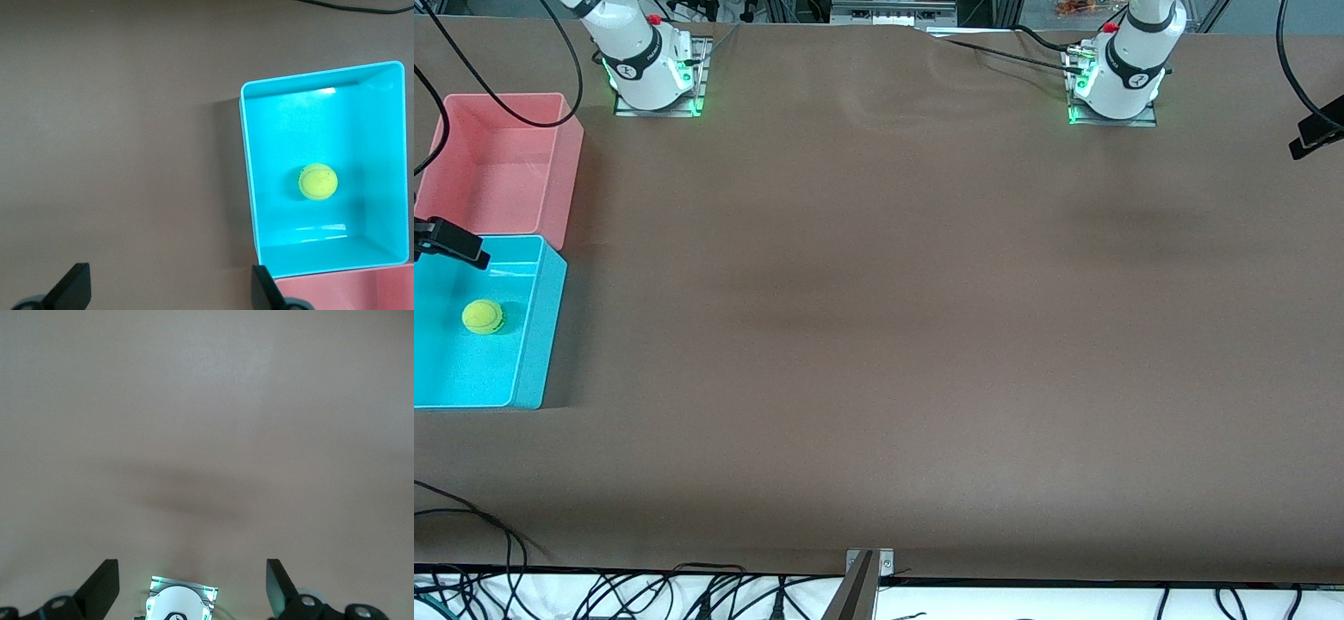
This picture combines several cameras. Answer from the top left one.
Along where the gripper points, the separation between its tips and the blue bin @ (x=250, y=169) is 0.28 m.
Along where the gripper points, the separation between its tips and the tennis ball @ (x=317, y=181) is 0.30 m.
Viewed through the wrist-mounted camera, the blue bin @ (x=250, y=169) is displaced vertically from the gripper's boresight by 0.03 m up.
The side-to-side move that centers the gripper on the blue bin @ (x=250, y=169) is 0.11 m right.
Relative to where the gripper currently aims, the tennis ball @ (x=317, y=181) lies 0.23 m right and 0.01 m up.
